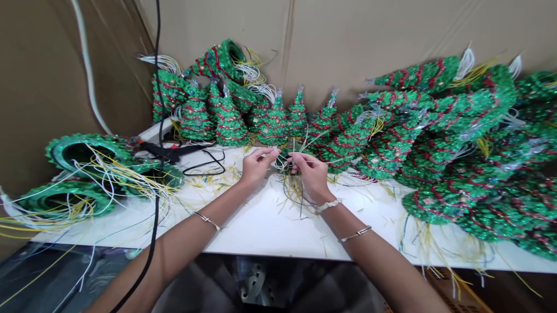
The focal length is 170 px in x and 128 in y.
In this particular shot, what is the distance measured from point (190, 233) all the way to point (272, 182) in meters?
0.226

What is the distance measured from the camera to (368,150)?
0.549 metres

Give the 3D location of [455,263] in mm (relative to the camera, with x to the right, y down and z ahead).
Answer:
(309, 250, 273)

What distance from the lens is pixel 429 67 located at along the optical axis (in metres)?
0.459

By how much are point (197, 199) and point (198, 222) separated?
10.3 cm

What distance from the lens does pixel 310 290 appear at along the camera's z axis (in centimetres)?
41.6

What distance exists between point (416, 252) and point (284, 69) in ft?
2.127

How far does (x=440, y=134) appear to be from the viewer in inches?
18.50

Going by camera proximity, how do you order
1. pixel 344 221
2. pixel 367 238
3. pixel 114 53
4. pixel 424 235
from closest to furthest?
pixel 367 238 → pixel 344 221 → pixel 424 235 → pixel 114 53

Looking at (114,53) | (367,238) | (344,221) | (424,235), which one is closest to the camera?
(367,238)

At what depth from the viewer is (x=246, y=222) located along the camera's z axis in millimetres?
314

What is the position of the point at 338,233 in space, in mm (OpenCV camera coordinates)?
(107, 184, 288)

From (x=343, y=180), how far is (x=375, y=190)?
0.267 ft

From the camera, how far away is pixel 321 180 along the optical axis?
333 mm

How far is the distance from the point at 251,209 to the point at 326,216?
151 millimetres

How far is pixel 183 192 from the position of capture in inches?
14.34

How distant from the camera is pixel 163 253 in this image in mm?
213

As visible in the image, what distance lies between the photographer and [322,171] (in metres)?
0.343

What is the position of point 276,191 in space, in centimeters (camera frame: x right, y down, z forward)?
(-0.4, 11.1, 39.3)

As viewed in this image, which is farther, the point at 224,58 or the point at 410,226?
the point at 224,58

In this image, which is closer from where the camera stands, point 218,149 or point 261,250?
point 261,250

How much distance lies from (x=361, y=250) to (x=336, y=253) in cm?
5.1

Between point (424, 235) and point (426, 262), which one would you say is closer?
point (426, 262)
